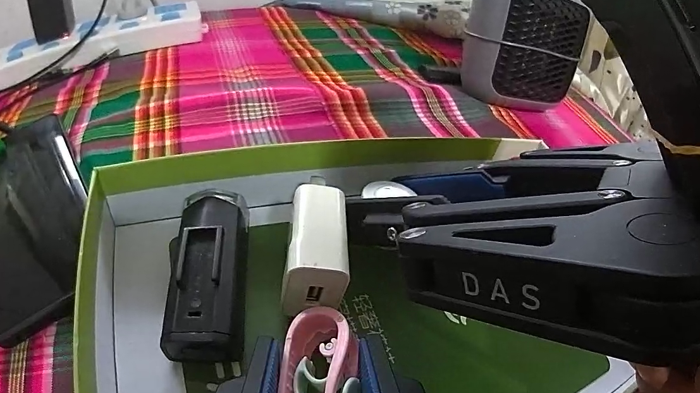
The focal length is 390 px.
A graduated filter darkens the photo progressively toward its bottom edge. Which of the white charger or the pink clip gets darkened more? The pink clip
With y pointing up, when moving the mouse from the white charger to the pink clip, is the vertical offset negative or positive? Negative
